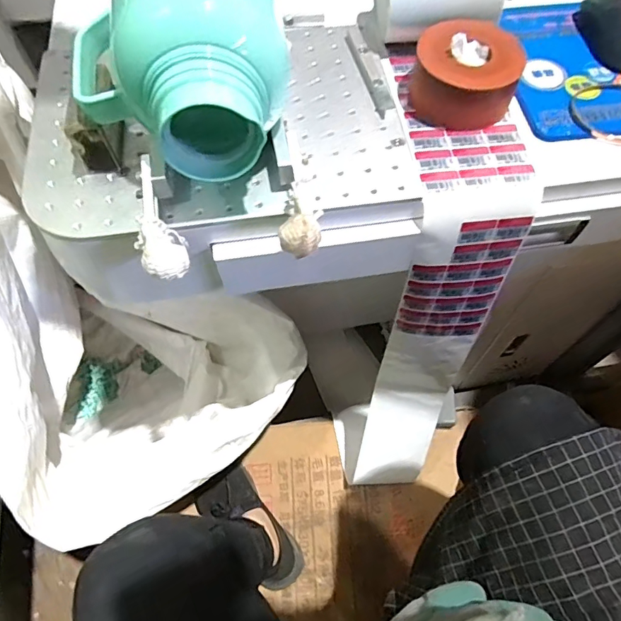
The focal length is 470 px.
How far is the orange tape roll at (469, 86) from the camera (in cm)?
43.8
